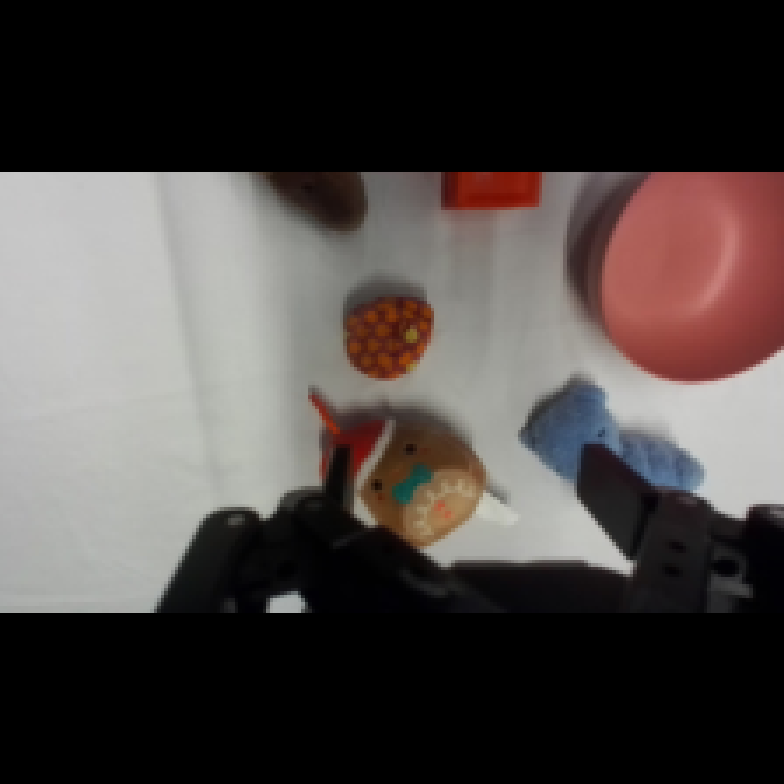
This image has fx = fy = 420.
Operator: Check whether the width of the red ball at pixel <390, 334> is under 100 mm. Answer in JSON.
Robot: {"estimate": true}
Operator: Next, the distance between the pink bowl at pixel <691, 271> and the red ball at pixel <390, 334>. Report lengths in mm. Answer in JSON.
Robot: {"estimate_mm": 256}
